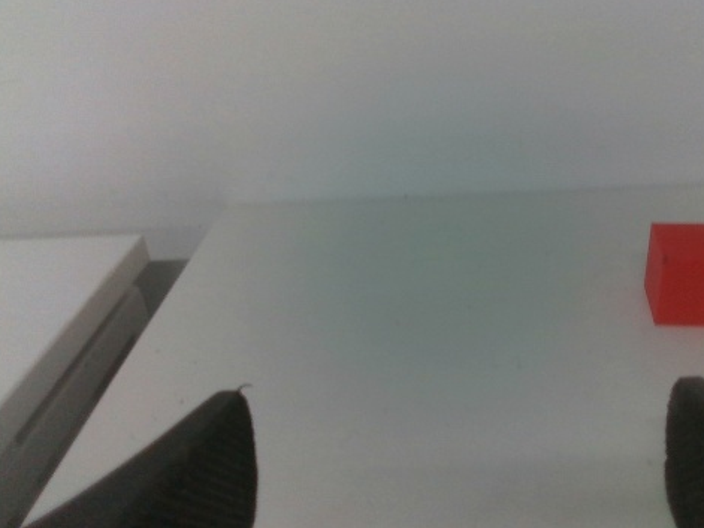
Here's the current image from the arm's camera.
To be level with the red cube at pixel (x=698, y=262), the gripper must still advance 29.9 cm.
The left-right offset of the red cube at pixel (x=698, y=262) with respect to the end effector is 16.1 cm to the right.
